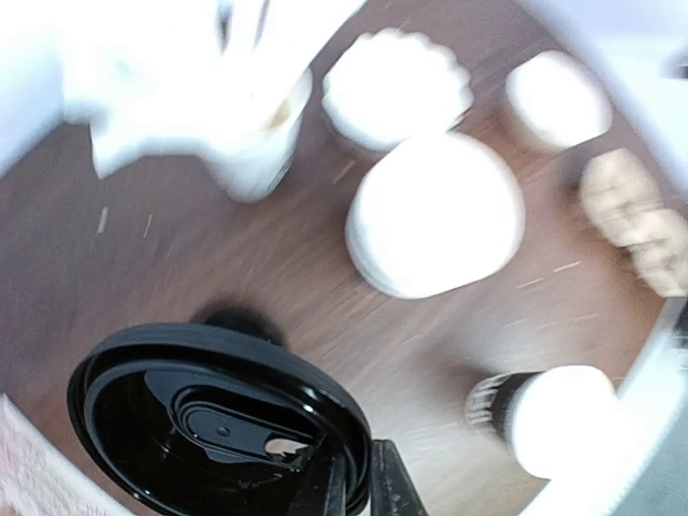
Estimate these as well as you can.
pixel 302,65 depth: 20.7 cm
the black plastic lid at 216,431 camera range: 10.2 cm
distance between pixel 540,185 and the black plastic lid at 216,431: 42.8 cm
measured depth of pixel 278,329: 31.9 cm
3D distance between pixel 278,329 and pixel 358,276: 8.9 cm
pixel 260,116 compared to pixel 87,324, nearer: pixel 260,116
sensor-to-pixel 194,372 distance: 7.8 cm
